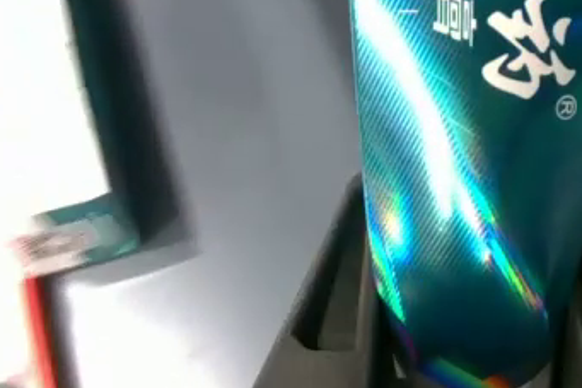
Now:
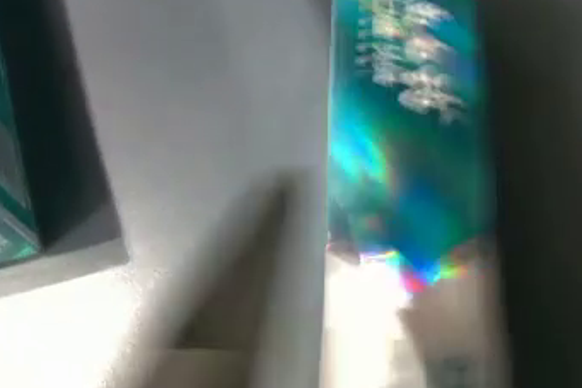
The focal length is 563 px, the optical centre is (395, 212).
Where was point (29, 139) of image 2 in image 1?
[128, 164]
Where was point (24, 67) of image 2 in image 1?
[122, 111]
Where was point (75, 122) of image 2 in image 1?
[161, 150]
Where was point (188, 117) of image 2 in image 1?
[243, 143]
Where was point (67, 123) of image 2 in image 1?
[155, 151]
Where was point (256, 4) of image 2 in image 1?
[291, 54]
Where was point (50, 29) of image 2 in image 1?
[139, 82]
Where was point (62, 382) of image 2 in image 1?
[161, 340]
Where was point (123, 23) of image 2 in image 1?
[192, 74]
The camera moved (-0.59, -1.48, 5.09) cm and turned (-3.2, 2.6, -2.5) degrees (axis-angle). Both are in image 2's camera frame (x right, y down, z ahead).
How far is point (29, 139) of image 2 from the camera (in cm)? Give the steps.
In image 1: (128, 164)
Lens distortion: small
Without the rotation = (128, 164) rotated by (3.2, -2.6, 2.5) degrees = (97, 118)
Disparity in x = 97 - 29 = 68 px
Pixels from centre = 97 - 395 = -298 px
Depth = (focal length * move right - pixels from centre * move ahead) / disparity = (563 * (-0.59) - (-298) * 5.09) / 68 = (-332.17 - (-1516.82)) / 68 = 1184.65 / 68 = 17.4 cm
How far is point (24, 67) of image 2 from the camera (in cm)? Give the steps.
In image 1: (122, 111)
Lens distortion: small
Without the rotation = (122, 111) rotated by (3.2, -2.6, 2.5) degrees = (92, 63)
Disparity in x = 92 - 24 = 68 px
Pixels from centre = 92 - 395 = -303 px
Depth = (focal length * move right - pixels from centre * move ahead) / disparity = (563 * (-0.59) - (-303) * 5.09) / 68 = (-332.17 - (-1542.27)) / 68 = 1210.1 / 68 = 17.8 cm
